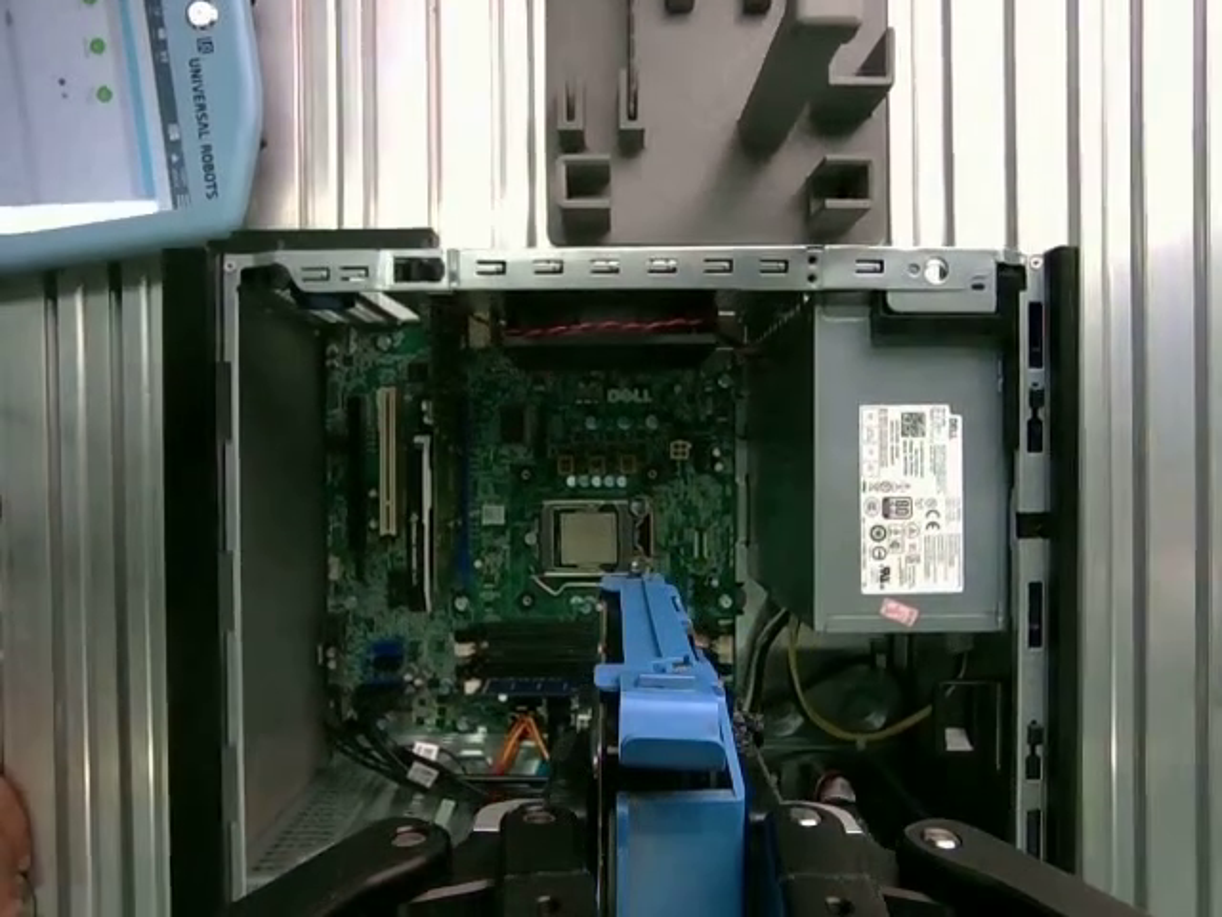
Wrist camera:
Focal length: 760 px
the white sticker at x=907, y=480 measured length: 7.7 cm
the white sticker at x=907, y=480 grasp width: 4.2 cm
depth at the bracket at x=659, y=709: 13.1 cm
